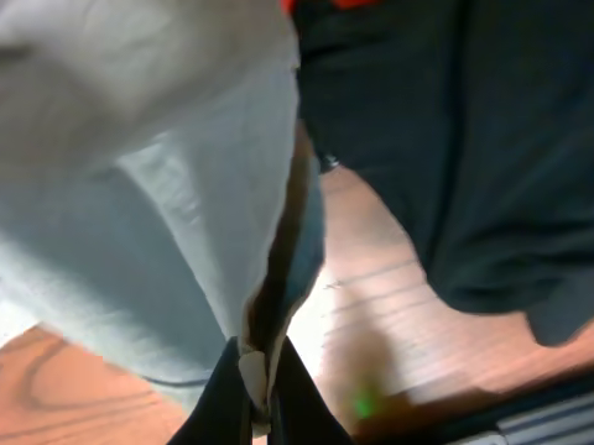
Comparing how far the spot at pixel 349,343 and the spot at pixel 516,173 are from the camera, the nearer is the spot at pixel 516,173.
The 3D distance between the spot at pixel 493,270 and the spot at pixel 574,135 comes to 3.8 in.
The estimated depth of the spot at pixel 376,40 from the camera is 8.8 in.
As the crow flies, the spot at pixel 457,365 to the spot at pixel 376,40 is 10.0 in.
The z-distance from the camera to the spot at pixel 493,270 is 11.0 in.
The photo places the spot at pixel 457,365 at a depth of 13.1 in.
